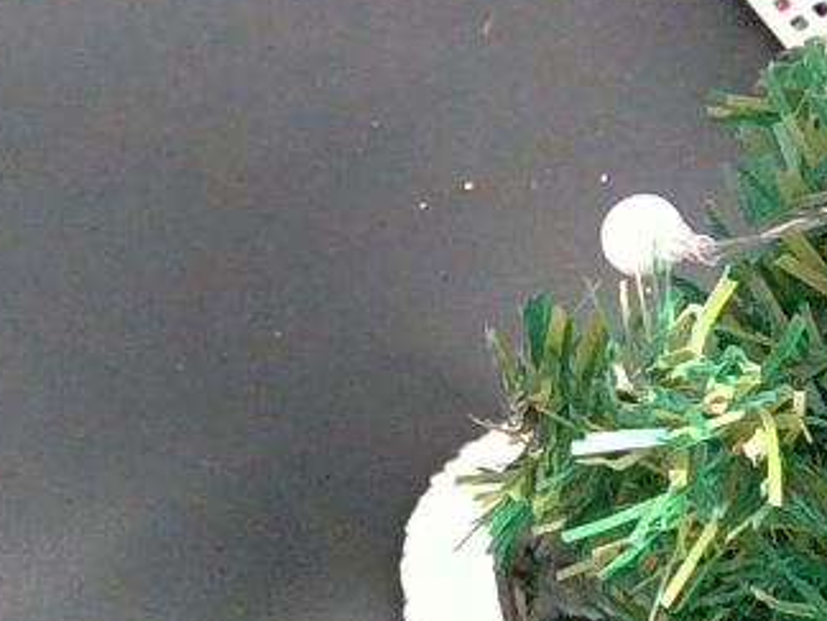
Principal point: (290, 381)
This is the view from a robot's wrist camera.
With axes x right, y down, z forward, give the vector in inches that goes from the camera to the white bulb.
2.7, -1.1, 7.7
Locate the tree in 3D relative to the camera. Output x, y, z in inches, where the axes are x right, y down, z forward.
2.5, 0.6, 4.7
